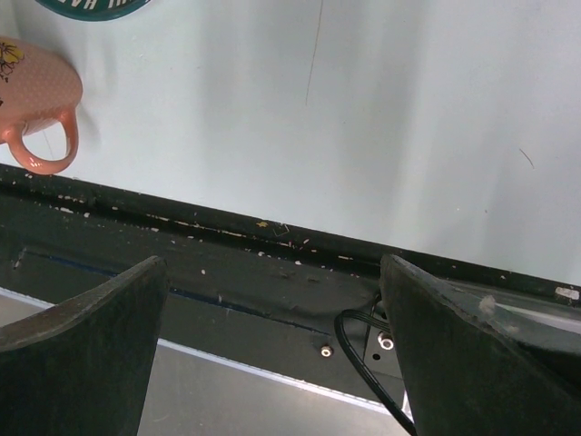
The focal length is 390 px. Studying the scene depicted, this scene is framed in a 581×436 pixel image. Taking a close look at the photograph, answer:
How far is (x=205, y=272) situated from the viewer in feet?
1.151

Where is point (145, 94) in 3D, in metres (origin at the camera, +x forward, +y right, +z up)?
(0.312, -0.118, 0.101)

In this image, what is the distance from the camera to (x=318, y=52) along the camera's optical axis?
0.266m

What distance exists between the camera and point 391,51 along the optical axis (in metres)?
0.254

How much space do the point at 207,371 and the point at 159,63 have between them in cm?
29.1

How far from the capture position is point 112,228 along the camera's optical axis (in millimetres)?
366

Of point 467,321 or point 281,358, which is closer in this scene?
point 467,321

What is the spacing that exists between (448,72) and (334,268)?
162 mm

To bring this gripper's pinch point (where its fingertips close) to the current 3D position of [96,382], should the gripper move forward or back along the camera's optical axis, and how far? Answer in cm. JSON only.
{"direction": "back", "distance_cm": 6.0}

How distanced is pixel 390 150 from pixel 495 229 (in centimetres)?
9.0

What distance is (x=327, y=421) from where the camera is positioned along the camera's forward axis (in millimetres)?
368

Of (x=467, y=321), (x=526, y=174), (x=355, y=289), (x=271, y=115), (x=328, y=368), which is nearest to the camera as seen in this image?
(x=467, y=321)

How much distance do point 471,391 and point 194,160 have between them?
0.277 meters

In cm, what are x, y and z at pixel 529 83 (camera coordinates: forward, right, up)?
(23.9, 14.4, 8.1)

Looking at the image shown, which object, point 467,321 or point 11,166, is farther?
point 11,166

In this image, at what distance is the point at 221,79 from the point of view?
290mm

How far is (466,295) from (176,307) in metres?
0.315

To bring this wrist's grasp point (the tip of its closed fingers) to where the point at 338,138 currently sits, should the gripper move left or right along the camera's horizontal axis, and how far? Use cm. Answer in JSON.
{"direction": "right", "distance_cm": 4.0}

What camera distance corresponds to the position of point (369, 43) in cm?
25.5

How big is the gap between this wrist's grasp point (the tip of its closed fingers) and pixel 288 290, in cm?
18.8

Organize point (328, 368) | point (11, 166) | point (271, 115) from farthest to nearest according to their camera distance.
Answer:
point (11, 166)
point (328, 368)
point (271, 115)

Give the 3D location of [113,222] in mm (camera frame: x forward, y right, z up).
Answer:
(363, -169, -4)

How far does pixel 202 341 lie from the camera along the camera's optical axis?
37.5 centimetres

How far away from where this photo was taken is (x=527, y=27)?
0.230 metres

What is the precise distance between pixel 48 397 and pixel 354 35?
25.6 centimetres

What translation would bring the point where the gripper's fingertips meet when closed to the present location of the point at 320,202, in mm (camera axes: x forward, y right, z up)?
(152, 29, 30)

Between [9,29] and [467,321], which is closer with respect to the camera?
[467,321]
